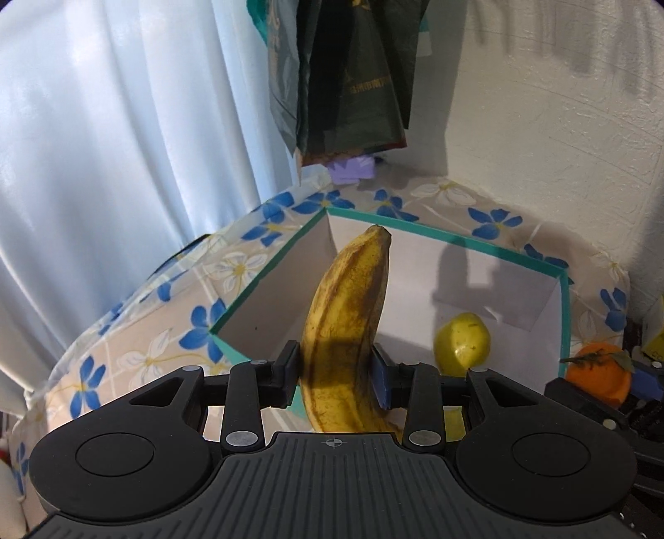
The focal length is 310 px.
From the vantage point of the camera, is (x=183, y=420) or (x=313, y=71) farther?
(x=313, y=71)

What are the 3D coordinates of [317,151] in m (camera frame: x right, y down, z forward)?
(-0.024, -0.187, 0.449)

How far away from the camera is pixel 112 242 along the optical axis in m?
0.443

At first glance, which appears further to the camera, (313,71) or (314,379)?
(313,71)

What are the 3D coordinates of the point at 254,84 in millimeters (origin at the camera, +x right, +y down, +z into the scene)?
(-141, -340, 471)

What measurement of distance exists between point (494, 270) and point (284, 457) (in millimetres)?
310

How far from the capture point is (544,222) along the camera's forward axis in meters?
0.446

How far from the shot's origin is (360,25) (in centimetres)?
26.9

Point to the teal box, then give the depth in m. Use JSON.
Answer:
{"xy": [452, 239], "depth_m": 0.308}

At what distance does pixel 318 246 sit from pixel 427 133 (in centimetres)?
35.0

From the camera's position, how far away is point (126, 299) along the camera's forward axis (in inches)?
18.35

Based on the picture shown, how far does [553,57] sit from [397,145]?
0.967 ft

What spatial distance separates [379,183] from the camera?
0.595 metres

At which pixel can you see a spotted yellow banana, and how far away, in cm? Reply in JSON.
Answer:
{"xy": [347, 332], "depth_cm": 11.8}

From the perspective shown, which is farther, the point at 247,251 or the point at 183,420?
the point at 247,251

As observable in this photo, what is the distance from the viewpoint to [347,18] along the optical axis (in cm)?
26.3

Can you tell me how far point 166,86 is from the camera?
37.6cm

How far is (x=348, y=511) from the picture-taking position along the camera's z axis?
41 millimetres

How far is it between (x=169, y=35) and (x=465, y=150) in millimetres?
550

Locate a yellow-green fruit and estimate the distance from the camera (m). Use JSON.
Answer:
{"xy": [462, 344], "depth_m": 0.276}
